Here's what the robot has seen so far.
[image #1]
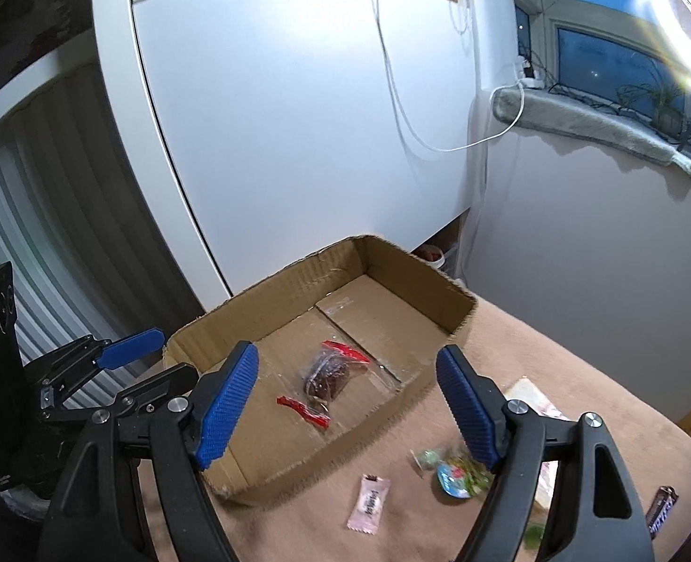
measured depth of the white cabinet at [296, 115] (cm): 30.1
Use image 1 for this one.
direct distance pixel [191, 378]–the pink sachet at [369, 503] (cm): 15.9
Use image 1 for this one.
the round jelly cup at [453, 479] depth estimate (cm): 16.5
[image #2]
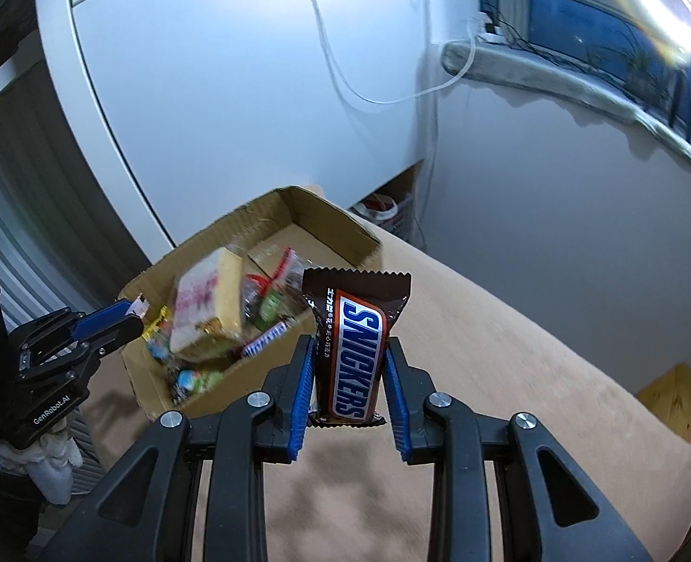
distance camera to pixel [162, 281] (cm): 28.8
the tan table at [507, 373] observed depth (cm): 22.8
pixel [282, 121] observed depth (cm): 37.7
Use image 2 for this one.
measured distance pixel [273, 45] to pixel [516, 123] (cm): 48.9
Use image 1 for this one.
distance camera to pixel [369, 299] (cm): 33.3
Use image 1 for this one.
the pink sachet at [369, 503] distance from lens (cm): 17.4
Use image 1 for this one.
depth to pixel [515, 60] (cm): 54.4
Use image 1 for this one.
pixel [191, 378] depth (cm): 14.9
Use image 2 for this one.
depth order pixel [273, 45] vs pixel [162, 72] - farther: pixel [273, 45]
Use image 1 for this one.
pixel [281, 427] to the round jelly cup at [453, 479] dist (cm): 15.2
